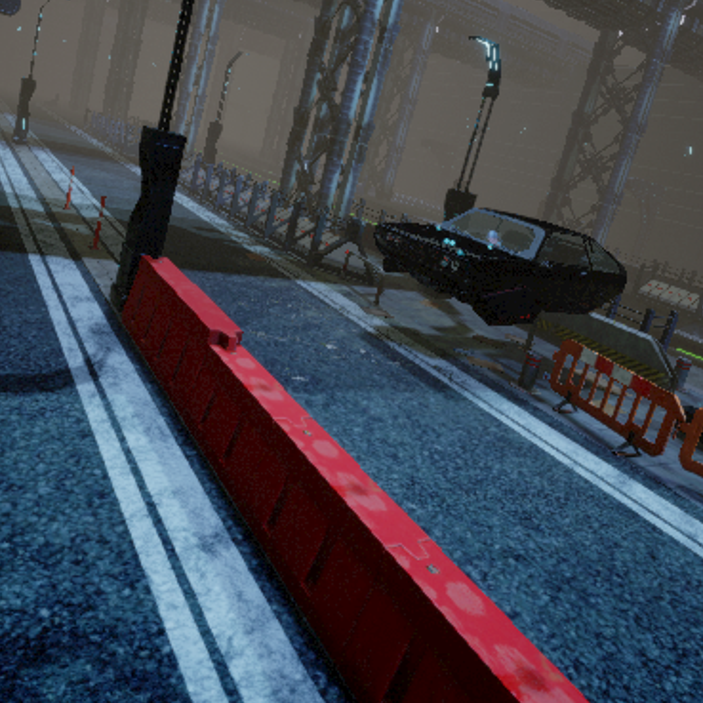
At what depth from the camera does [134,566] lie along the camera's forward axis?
4071 millimetres

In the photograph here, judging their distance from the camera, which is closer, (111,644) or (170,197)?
(111,644)

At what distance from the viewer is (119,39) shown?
133 feet

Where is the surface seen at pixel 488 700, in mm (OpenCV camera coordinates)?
(585, 1508, 3080)

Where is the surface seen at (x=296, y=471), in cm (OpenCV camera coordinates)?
(-40, 80, 440)

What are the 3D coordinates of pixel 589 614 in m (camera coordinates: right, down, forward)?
(1.72, 1.87, 5.07)

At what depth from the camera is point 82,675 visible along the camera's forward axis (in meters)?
3.31

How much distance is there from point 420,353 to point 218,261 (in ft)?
15.5

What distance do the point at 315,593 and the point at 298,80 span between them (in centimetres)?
4925

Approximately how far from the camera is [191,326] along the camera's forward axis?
6.04 metres

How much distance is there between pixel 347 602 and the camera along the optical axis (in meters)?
3.83

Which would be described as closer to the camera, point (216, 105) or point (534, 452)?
point (534, 452)

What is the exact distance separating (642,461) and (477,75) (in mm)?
47398

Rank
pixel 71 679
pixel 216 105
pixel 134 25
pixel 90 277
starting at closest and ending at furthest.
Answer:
pixel 71 679, pixel 90 277, pixel 134 25, pixel 216 105

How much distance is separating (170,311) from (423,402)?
134 inches

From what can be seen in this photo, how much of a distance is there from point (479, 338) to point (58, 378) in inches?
310

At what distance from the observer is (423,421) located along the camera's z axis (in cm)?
749

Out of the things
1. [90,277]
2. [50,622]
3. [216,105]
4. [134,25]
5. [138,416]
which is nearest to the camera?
[50,622]

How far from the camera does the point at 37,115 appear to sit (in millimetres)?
36504

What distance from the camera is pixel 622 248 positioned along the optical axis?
3967cm

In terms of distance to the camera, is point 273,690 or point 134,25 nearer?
point 273,690

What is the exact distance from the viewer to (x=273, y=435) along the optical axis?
467 centimetres

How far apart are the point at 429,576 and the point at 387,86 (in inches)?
1530
